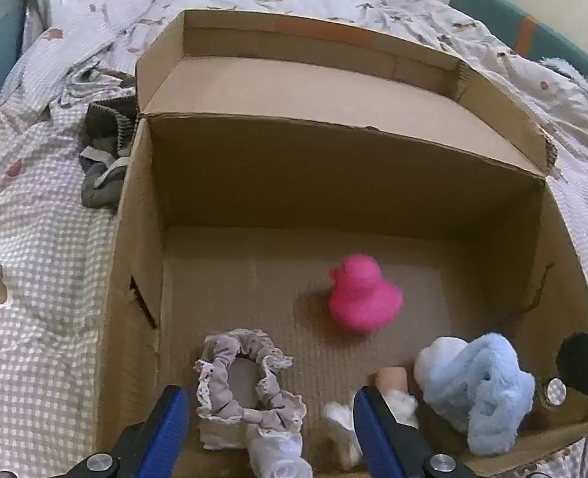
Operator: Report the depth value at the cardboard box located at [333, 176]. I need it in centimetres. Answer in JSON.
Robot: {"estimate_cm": 23}
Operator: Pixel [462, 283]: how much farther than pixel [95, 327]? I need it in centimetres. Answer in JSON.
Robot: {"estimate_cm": 7}
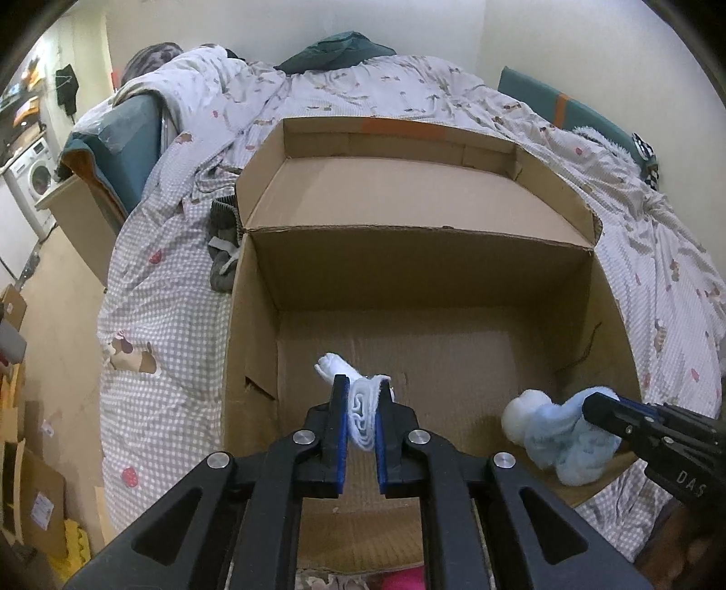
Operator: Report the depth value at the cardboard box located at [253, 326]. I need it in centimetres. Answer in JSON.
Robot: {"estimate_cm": 16}
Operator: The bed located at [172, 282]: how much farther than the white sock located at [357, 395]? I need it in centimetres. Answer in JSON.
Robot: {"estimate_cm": 17}
